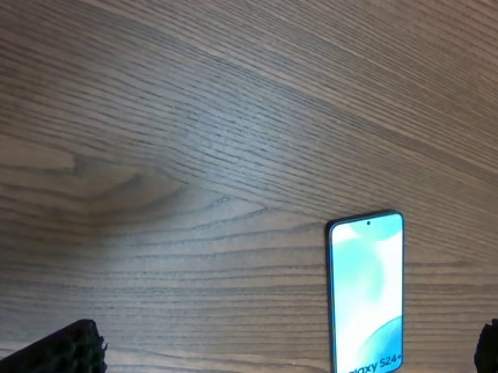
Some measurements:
(1) Please tell me the depth of the phone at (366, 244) as seen from the camera.
A. 13 in
B. 22 in
Solution: A
(2) Where does the phone sit, left or right, with respect to the gripper?
A. left
B. right
Solution: B
